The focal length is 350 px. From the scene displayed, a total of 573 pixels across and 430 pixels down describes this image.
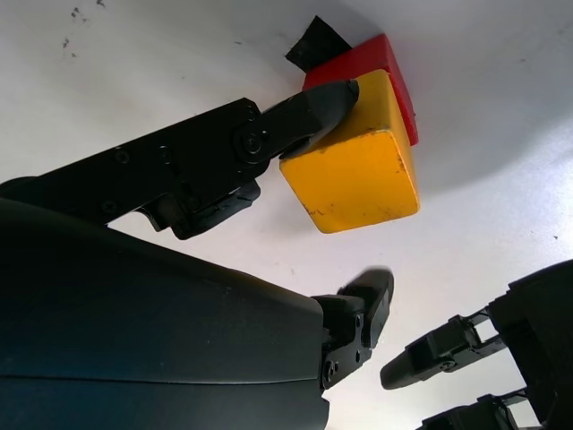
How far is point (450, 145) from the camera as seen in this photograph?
236mm

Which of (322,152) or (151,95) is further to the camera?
(151,95)

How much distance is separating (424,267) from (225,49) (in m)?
0.256

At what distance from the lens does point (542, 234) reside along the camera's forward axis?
0.286 metres

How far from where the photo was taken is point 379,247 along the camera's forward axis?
32.2cm

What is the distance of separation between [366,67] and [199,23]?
103 millimetres

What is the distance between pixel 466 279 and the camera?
34.2cm

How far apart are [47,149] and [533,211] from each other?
39.6cm

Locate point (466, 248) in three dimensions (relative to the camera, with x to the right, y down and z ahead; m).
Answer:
(0.153, 0.029, 0.310)

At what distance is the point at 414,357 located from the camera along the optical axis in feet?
0.814

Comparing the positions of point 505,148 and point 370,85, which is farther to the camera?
point 505,148

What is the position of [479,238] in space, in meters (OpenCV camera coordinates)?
(0.158, 0.020, 0.299)

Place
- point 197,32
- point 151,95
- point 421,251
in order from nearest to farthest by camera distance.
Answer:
point 197,32
point 151,95
point 421,251

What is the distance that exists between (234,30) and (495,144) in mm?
180

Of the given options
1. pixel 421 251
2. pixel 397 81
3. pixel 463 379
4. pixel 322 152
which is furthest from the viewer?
pixel 463 379

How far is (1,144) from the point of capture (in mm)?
296

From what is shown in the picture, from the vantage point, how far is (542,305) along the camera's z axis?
0.186 m

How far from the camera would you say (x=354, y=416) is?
0.689 metres

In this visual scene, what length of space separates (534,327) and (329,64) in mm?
180

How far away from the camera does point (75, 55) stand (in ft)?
0.742

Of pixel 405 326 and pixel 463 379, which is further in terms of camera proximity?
pixel 463 379

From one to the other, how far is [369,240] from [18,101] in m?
0.299

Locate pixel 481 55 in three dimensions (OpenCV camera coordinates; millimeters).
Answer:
(102, -88, 190)
